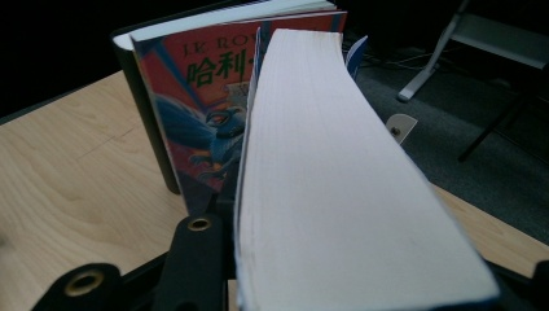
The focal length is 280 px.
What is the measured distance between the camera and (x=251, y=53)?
9.18 inches

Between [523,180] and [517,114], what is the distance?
0.367 metres

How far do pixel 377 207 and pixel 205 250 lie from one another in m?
0.044

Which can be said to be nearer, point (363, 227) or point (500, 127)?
point (363, 227)

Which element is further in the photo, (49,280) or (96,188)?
(96,188)

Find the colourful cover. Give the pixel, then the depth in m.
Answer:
(194, 117), 0.246 m

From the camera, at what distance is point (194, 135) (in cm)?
25.9

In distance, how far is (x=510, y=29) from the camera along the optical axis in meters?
1.437

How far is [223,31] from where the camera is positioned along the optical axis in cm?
20.9

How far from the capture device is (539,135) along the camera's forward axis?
1.491m

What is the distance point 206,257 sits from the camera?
0.060 metres

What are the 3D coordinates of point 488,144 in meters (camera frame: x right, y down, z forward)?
(1.100, -0.057, 1.430)

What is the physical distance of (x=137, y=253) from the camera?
33.2cm

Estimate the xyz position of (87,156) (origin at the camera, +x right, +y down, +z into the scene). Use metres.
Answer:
(-0.279, 0.001, 0.419)

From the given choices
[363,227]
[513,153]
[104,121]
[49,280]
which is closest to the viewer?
[363,227]

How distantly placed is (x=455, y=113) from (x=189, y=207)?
170.4 centimetres

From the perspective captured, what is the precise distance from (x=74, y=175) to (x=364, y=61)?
1.807 m

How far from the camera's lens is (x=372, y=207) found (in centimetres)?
7.2
